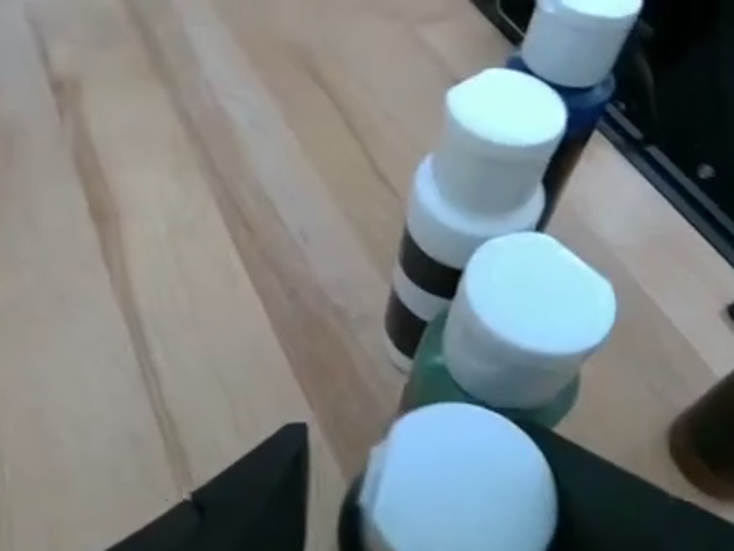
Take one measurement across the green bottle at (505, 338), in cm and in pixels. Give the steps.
Real size ≈ 2.6 cm
Opposite edges: (446, 309), (578, 375)
Apparent size = √((578 - 446)² + (375 - 309)²) = 148 px
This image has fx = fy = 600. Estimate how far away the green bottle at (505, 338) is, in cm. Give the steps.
Depth = focal length · real size / apparent size = 600 · 2.6 / 148 = 10.5 cm
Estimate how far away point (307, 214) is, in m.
0.249
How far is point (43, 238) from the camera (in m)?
0.232
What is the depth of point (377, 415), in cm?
20.3
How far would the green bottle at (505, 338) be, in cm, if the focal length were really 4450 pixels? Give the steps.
Depth = focal length · real size / apparent size = 4450 · 2.6 / 148 = 78.2 cm
